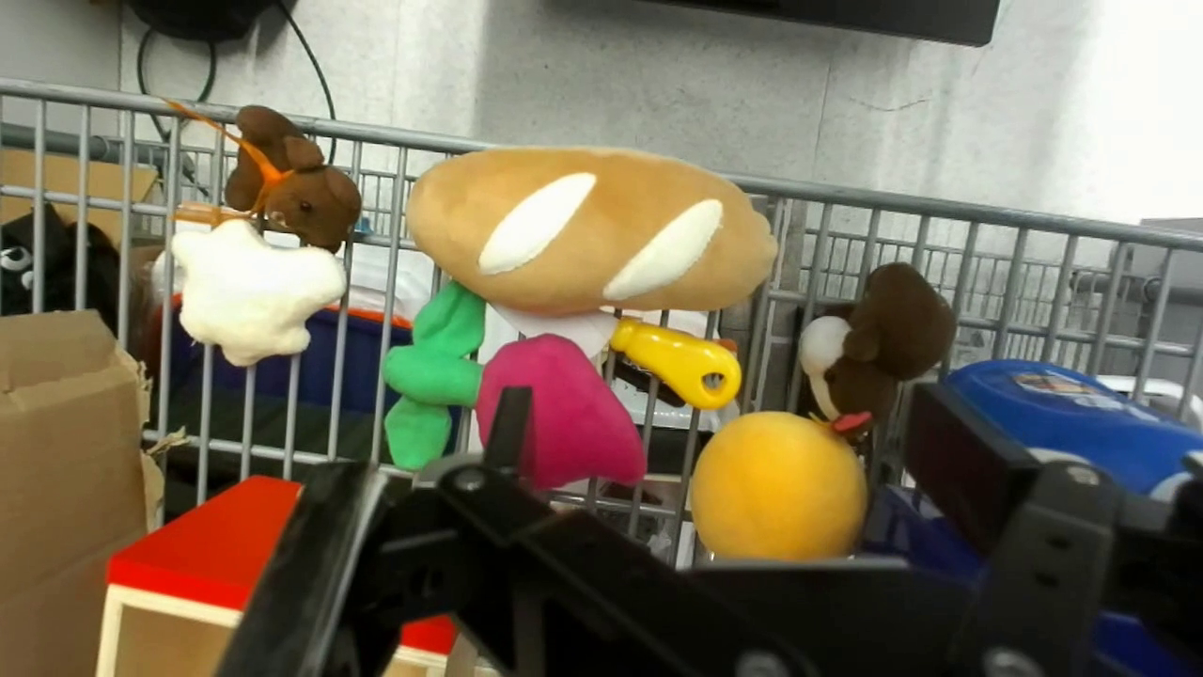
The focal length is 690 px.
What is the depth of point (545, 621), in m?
0.097
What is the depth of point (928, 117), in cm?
97.5
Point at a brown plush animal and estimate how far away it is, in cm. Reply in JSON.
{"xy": [898, 323], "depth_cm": 25.3}
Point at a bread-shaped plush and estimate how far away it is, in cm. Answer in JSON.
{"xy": [592, 230], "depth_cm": 23.8}
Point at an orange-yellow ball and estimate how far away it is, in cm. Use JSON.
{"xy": [779, 488], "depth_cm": 25.1}
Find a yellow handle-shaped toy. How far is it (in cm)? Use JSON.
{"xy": [679, 361], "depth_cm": 28.5}
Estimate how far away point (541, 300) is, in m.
0.256
